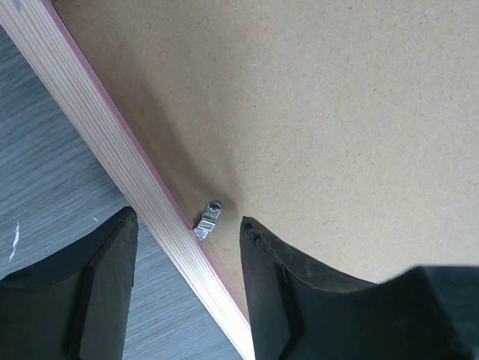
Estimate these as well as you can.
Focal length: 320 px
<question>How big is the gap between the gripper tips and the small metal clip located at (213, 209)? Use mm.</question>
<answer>20 mm</answer>
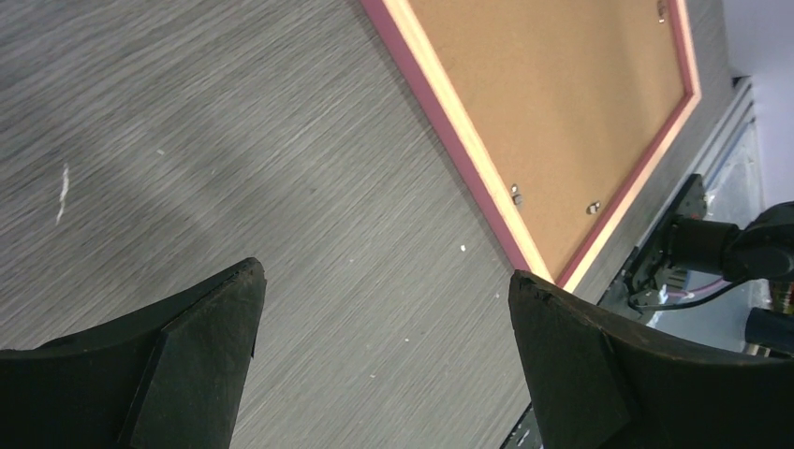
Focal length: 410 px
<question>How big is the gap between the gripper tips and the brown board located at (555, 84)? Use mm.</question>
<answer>261 mm</answer>
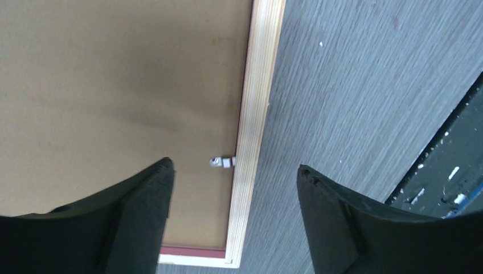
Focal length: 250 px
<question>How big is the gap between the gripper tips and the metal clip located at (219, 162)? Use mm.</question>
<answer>37 mm</answer>
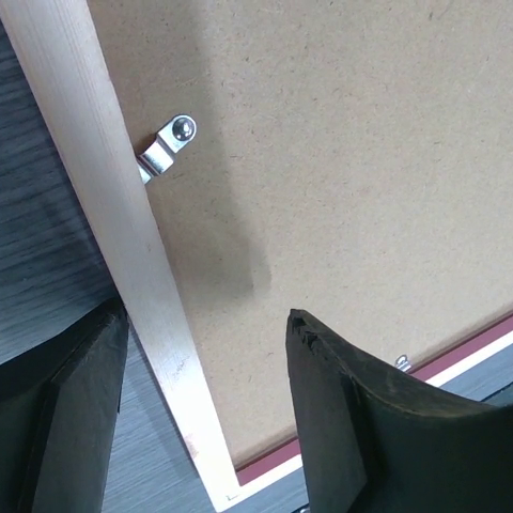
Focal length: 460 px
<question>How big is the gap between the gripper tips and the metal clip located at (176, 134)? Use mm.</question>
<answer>58 mm</answer>
